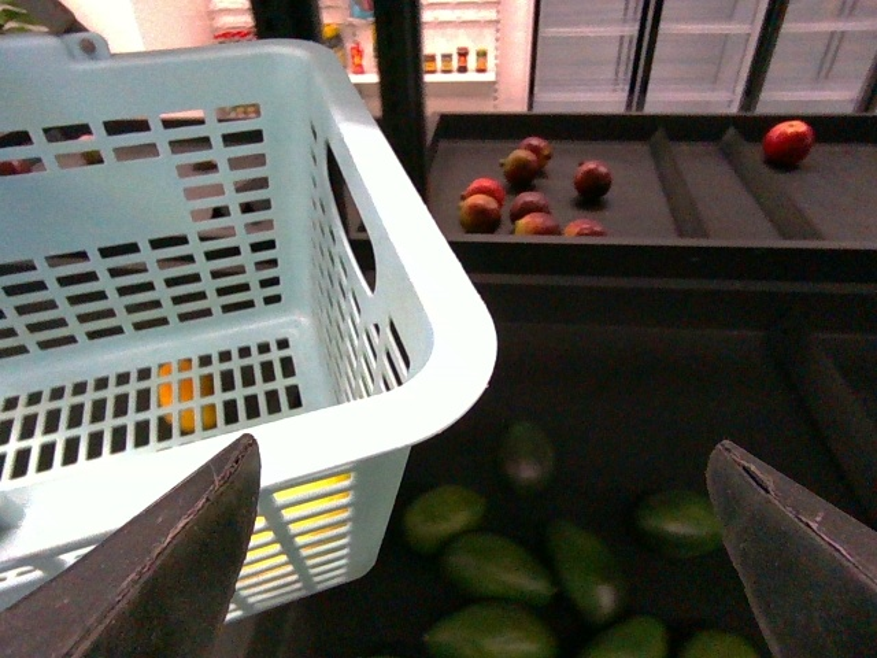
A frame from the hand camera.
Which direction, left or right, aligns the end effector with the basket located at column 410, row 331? Left.
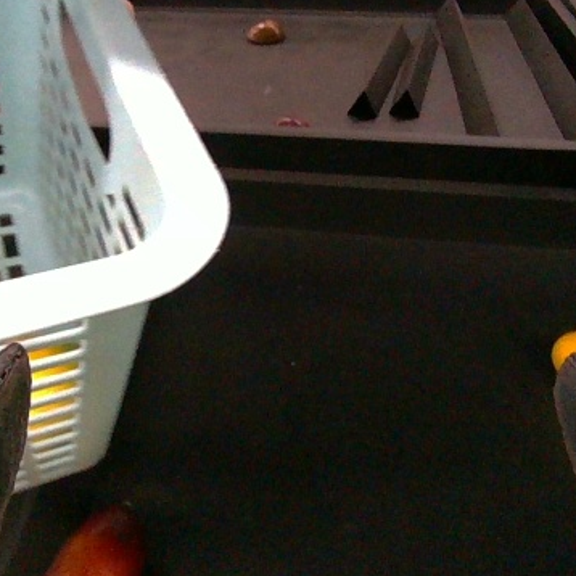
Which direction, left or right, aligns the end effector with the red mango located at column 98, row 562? Left.
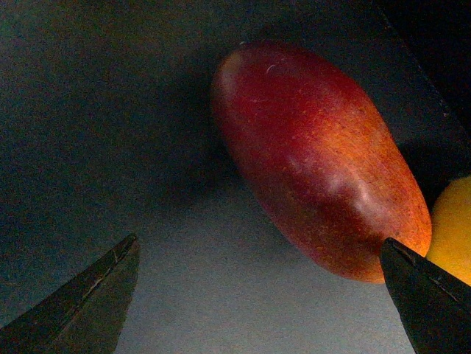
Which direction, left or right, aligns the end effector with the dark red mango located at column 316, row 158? Right.
